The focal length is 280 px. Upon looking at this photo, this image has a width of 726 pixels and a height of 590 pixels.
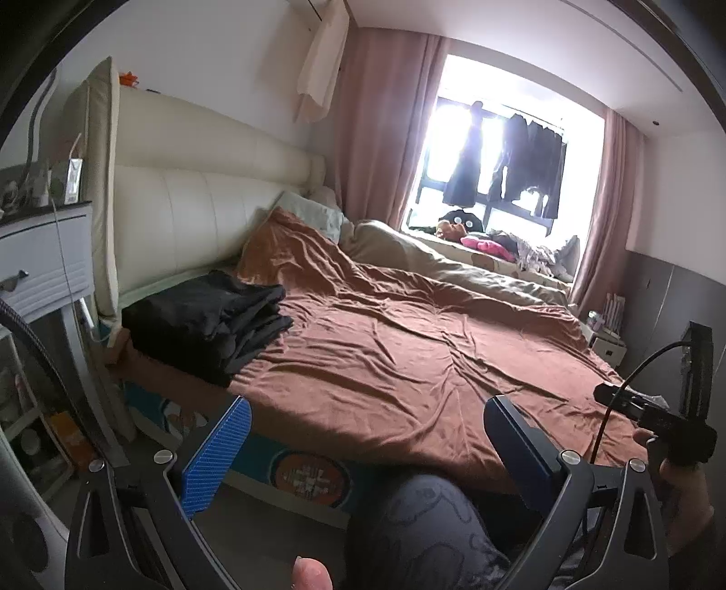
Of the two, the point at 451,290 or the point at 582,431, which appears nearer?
the point at 582,431

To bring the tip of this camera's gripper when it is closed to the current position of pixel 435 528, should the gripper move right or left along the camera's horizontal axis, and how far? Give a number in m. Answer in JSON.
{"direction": "right", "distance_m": 0.085}

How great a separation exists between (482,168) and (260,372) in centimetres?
255.4

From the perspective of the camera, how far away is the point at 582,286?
1699 mm

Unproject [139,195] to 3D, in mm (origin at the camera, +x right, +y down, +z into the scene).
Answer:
(-628, -337, 542)

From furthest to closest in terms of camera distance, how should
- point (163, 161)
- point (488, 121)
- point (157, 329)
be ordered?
point (488, 121)
point (163, 161)
point (157, 329)

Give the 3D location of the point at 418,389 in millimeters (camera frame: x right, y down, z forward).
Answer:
(115, 155, 564)

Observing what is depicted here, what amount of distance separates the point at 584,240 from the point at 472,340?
1986mm

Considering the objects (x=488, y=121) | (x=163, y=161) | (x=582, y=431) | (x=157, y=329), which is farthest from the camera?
(x=488, y=121)

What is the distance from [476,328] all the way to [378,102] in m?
1.675

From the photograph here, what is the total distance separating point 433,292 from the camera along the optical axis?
122.1cm

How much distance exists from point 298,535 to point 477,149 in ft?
8.841

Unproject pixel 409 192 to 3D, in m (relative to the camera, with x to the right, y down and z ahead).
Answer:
(0.320, -0.868, 1.822)

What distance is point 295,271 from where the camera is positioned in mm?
1029

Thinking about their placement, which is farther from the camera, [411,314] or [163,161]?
[411,314]

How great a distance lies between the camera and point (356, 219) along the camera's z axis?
6.274 feet

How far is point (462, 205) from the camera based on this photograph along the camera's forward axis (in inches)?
84.79

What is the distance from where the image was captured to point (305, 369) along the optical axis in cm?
53.7

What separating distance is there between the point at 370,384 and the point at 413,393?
3.66 inches

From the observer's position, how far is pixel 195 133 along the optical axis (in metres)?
0.699

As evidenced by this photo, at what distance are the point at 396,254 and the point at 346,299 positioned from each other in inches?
21.67

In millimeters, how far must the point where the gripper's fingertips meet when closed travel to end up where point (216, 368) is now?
373

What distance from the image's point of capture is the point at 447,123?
2015mm

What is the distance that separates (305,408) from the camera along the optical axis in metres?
0.437

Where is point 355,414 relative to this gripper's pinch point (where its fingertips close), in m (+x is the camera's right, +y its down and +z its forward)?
(-0.013, 0.132, 0.319)

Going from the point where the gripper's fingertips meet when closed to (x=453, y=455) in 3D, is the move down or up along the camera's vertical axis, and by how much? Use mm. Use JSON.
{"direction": "down", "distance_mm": 191}
